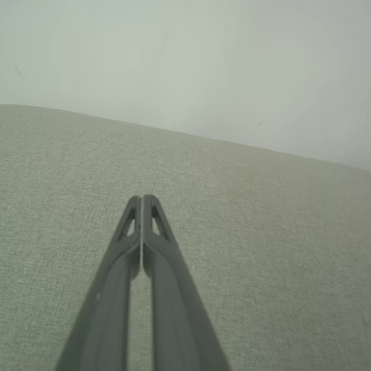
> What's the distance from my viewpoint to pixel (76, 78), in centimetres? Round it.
About 53 cm.
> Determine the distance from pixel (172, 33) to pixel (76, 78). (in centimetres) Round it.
About 23 cm.
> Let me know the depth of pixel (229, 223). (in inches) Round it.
About 11 in.
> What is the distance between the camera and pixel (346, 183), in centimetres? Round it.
About 44 cm.
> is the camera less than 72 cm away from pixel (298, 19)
Yes.
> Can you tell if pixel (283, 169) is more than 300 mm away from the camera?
Yes.
